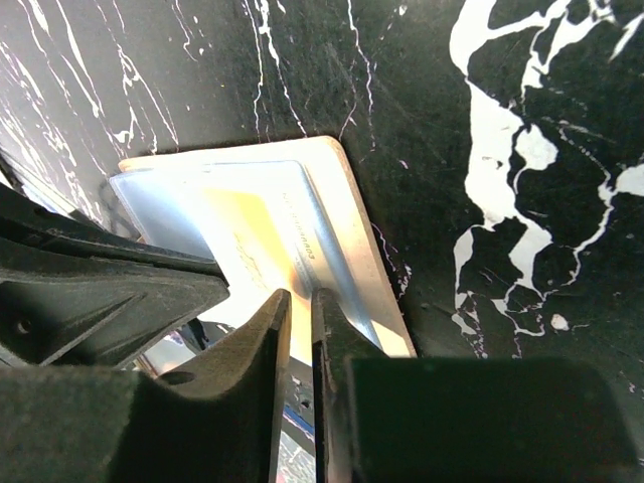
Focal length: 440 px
What distance separates the point at [221, 97] from the camera?
140 millimeters.
Estimate how far from the lens the point at [528, 44] is.
71 millimeters.
Quick check: how far is the point at [59, 67] from the point at [221, 97]?
140 millimeters.
I'd like the distance from the camera to the point at [59, 67].
223 millimeters.
